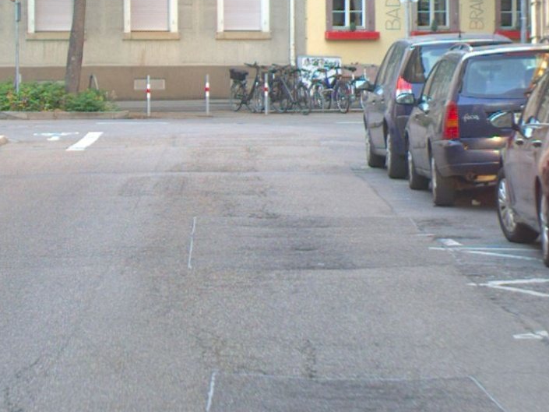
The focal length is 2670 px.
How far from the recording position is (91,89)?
60038mm

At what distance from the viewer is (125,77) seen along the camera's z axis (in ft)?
218

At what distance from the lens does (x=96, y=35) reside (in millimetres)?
66164

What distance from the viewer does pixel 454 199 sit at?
87.5ft

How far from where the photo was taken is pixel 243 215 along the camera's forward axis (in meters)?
23.8

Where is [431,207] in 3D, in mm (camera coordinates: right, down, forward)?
(1463, 16, 24949)

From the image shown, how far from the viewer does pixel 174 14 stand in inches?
2646

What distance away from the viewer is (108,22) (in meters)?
60.2

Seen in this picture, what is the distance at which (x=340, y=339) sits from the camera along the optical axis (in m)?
13.8

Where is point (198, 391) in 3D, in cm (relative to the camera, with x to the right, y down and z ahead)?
(-33, 80, 1165)

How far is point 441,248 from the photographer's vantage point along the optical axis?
64.3 ft
